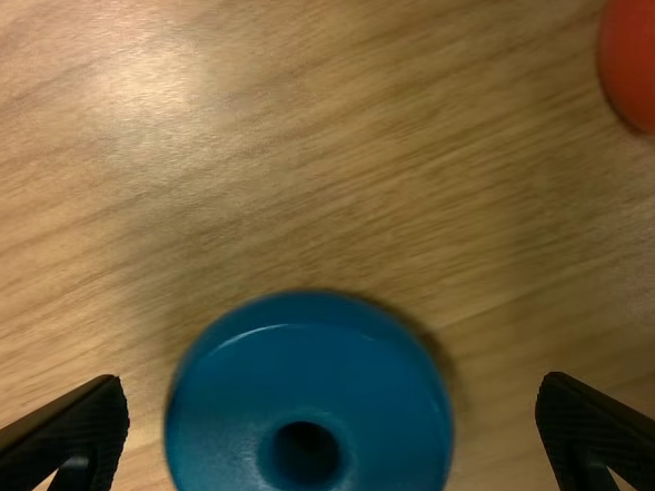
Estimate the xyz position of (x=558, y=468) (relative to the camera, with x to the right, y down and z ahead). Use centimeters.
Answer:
(4.0, 3.9, 7.4)

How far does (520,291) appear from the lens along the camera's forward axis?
104 millimetres

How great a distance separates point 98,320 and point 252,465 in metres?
0.054

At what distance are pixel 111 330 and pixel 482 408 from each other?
9.7 cm

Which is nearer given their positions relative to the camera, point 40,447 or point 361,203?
point 40,447

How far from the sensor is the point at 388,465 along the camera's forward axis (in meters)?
0.093

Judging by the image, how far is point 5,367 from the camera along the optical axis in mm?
115

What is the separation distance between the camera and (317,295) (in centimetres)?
9.8

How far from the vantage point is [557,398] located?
0.075 meters

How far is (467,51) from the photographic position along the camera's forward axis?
9.4 cm

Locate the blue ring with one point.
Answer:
[357,430]

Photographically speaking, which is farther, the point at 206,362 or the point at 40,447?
the point at 206,362

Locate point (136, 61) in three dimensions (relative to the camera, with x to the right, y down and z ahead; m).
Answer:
(-0.043, -0.042, 0.098)

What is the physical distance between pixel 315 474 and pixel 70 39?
0.369ft

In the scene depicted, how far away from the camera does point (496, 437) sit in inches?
4.39

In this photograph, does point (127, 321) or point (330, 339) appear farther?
point (127, 321)

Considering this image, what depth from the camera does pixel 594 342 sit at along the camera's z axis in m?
0.105

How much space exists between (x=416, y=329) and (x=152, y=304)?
0.217 feet
